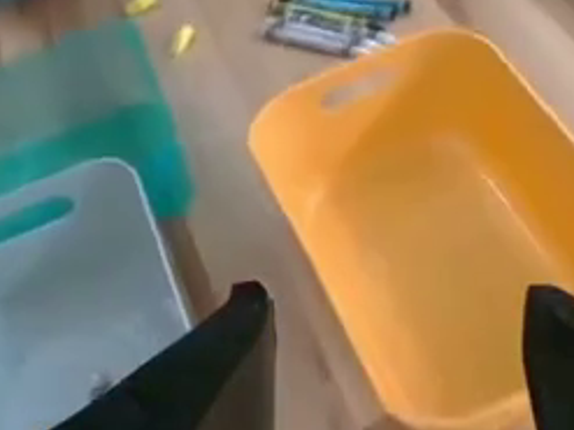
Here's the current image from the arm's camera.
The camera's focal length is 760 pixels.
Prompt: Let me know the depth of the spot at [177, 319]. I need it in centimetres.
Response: roughly 42.6 centimetres

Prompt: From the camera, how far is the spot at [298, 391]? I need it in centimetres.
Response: roughly 39.9 centimetres

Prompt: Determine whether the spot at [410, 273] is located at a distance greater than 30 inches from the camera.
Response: no

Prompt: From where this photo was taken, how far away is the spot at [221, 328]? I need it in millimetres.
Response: roughly 88 millimetres

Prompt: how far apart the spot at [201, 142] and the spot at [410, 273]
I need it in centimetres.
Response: roughly 17.2 centimetres

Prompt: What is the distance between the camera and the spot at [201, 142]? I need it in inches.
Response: roughly 19.9 inches

